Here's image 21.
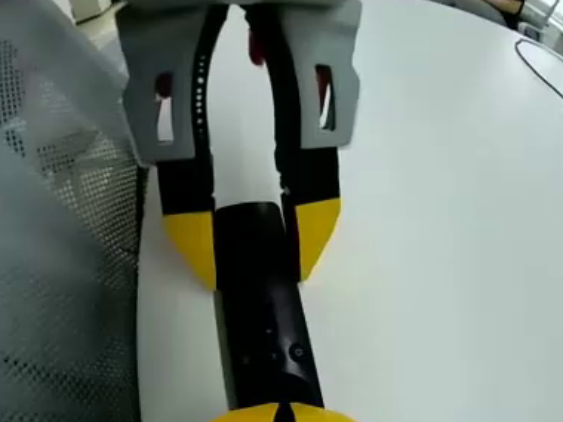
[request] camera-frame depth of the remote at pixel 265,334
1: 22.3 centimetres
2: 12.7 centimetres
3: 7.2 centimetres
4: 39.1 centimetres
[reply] 2
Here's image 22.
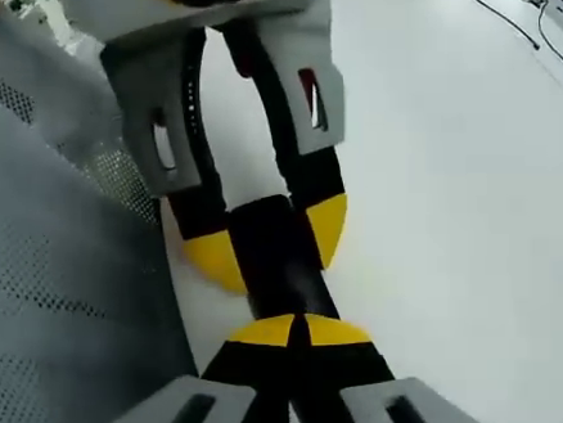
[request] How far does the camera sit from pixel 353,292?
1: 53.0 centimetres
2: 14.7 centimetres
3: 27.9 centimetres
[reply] 2
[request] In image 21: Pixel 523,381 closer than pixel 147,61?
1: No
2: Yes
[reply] 1
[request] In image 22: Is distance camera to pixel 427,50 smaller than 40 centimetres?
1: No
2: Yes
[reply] 2
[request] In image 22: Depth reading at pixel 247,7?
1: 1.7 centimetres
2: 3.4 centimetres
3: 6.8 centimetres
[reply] 3
